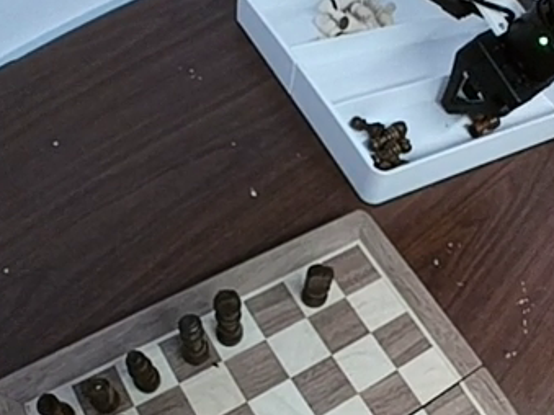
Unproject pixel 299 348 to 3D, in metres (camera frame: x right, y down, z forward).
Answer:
(0.014, 0.088, 0.336)

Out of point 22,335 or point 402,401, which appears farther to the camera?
point 22,335

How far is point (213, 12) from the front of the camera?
56.7 centimetres

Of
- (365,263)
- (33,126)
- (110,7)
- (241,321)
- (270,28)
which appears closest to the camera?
(241,321)

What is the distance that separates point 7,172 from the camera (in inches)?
16.91

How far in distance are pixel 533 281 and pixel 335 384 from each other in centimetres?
19.5

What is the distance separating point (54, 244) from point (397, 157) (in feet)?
0.92

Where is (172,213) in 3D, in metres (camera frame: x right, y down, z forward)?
(-0.080, 0.004, 0.417)

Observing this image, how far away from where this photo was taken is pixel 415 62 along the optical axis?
1.762ft

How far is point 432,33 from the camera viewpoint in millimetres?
555

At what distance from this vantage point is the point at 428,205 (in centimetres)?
44.0

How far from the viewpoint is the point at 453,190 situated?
45.1 cm

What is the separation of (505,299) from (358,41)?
28.2 cm

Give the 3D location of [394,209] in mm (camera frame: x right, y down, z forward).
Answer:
(94, 2, 434)

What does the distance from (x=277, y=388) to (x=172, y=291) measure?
0.11 metres

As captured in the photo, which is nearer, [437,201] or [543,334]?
[543,334]

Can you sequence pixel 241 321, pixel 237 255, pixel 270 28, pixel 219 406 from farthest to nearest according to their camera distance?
pixel 270 28
pixel 237 255
pixel 241 321
pixel 219 406

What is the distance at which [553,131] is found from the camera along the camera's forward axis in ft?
1.60

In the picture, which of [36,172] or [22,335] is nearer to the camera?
[22,335]

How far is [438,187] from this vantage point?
0.45 metres

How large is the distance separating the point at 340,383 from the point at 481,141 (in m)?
0.24

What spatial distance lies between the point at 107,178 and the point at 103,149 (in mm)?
31

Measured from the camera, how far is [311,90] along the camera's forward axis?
0.46 meters
